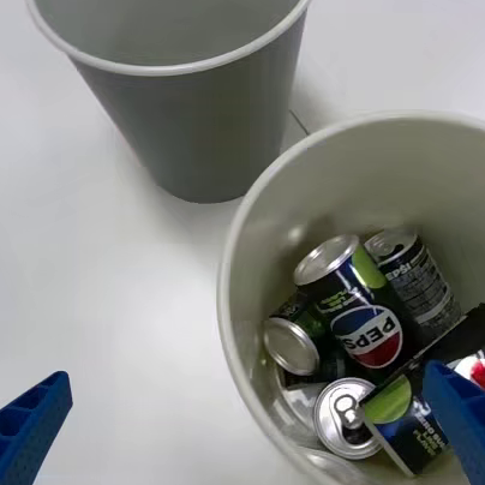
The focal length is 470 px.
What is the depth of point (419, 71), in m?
0.554
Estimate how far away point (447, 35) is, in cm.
57.2
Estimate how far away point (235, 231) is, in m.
0.244
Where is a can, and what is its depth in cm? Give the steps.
Location: (339, 420)
Opposite edges: (340, 381), (350, 459)
Size in pixels = sqrt((350 - 340)^2 + (459 - 381)^2) = 79 px
True size: about 5.0 cm
Depth = focal length * true size / size in pixels = 470 * 5.0 / 79 = 29.7 cm
